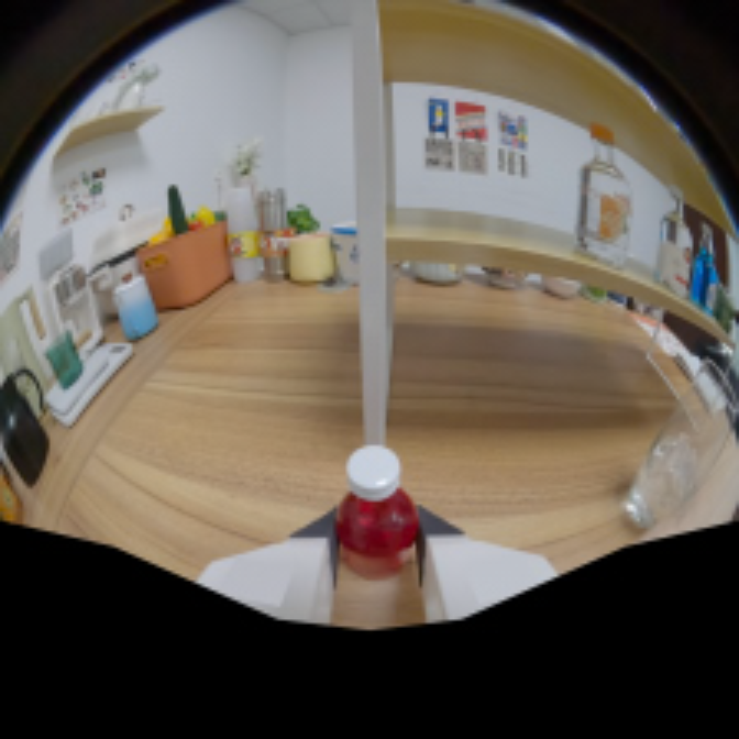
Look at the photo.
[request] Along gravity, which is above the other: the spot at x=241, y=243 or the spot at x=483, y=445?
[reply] spot at x=241, y=243
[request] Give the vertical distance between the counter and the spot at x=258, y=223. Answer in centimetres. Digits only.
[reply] 13.1
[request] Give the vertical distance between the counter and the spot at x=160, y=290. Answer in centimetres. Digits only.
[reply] 5.2
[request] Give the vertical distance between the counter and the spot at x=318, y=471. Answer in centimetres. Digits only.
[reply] 0.0
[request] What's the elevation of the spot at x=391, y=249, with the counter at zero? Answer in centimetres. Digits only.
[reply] 15.3
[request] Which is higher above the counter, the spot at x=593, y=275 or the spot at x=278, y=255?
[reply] spot at x=593, y=275
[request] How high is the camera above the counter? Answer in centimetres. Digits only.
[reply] 18.0
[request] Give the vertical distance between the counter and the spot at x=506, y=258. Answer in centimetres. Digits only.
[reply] 15.3
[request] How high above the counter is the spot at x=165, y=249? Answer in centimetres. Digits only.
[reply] 13.5
